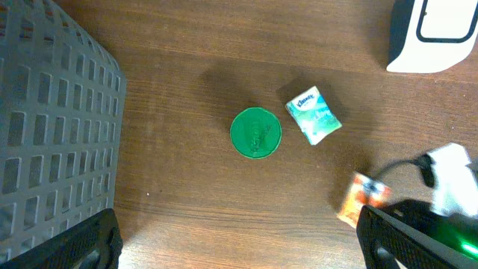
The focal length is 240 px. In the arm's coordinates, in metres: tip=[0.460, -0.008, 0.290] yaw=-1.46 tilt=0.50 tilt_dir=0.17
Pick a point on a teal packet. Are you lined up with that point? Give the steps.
Teal packet: pixel (308, 108)
Going straight down, the gripper lands at: (244, 165)
Error right in the image ≈ 0.093 m
Error up in the image ≈ 0.087 m
Image right, in the arm's axes = (cos(yaw), sin(yaw)) = (cos(-1.46), sin(-1.46)) = (0.111, -0.994)
Image up, in the arm's axes = (-sin(yaw), cos(yaw)) = (0.994, 0.111)
Move = error right × image right + error up × image up = 0.093 × (0.111, -0.994) + 0.087 × (0.994, 0.111) = (0.097, -0.083) m
New position = tip + move = (0.460, -0.008) + (0.097, -0.083) = (0.557, -0.091) m
Distance to move = √(0.097² + (-0.083)²) = 0.128 m
Lined up (within 0.02 m)? 0.128 ≥ 0.02, so no
